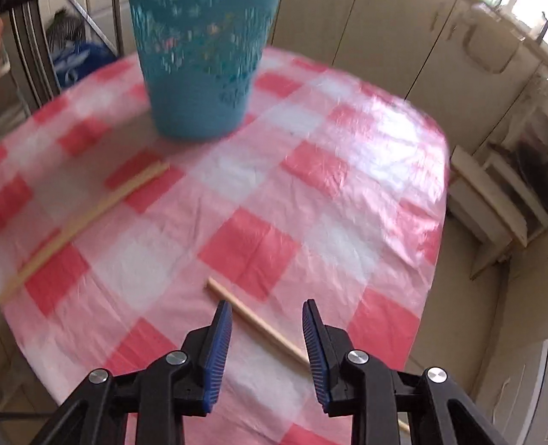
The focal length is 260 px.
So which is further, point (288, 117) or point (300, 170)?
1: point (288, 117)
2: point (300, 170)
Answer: 1: point (288, 117)
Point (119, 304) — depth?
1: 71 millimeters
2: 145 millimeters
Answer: 2: 145 millimeters
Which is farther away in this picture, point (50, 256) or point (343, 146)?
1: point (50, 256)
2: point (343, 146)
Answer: 2: point (343, 146)
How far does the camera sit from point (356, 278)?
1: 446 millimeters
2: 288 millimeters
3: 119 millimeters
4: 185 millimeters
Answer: 4: 185 millimeters
